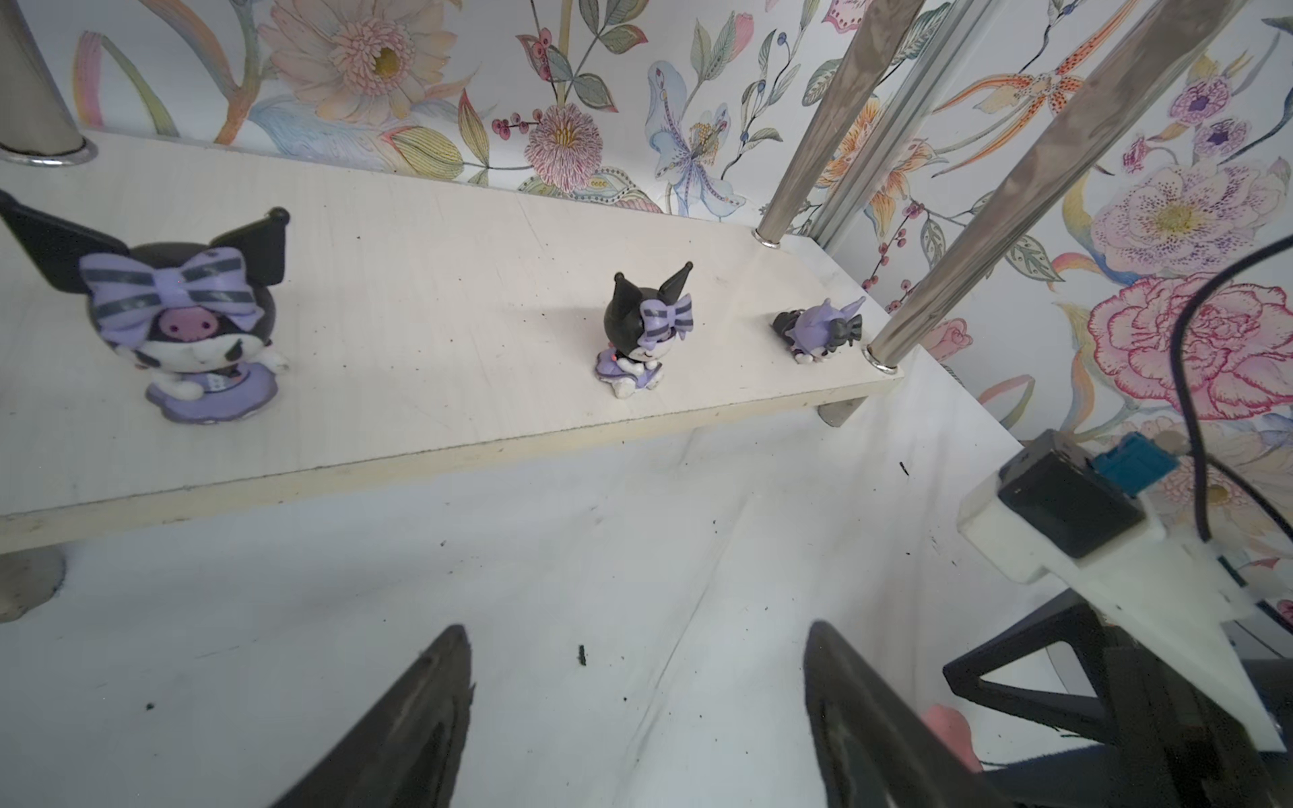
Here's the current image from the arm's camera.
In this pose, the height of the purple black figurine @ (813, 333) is 4.0 centimeters.
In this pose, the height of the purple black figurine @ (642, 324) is 5.2 centimeters.
